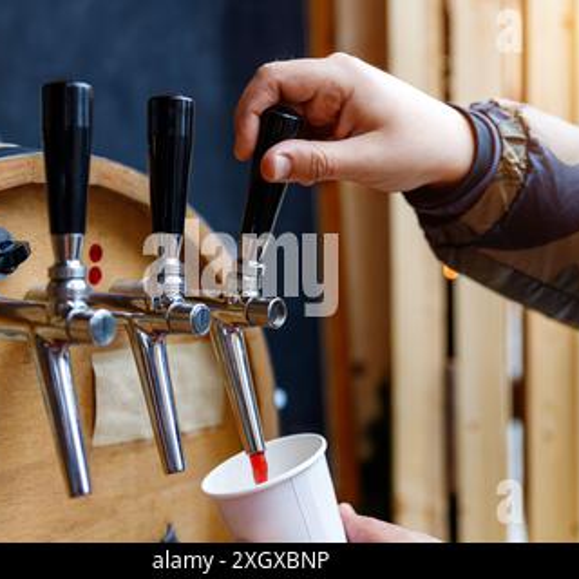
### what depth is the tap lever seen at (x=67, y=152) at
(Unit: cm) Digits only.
87

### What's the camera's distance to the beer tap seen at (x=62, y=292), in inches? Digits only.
35

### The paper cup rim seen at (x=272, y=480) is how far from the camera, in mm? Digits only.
914

